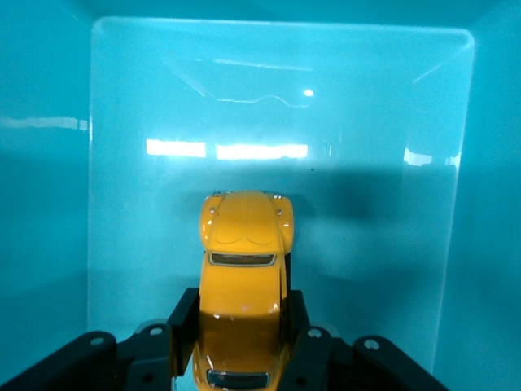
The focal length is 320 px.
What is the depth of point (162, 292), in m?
0.20
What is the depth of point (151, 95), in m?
0.19
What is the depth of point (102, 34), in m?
0.18
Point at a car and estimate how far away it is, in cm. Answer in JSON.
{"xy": [241, 352], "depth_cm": 12.9}
